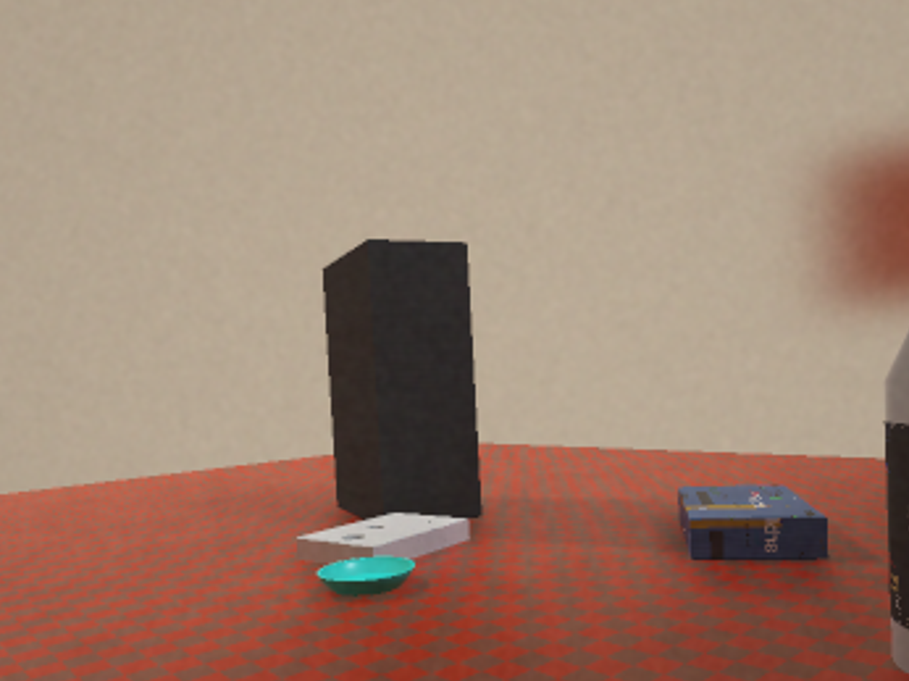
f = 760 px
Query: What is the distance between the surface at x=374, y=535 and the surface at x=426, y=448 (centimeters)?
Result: About 11 cm.
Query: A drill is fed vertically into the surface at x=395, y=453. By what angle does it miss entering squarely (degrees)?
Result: About 89 degrees.
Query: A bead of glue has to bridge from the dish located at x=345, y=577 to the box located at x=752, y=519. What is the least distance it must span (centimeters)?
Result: About 15 cm.
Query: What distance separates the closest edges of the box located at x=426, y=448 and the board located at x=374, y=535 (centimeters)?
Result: About 1 cm.
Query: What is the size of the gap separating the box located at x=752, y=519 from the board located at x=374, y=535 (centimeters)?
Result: About 14 cm.
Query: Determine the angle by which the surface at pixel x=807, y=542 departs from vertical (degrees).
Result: About 0 degrees.
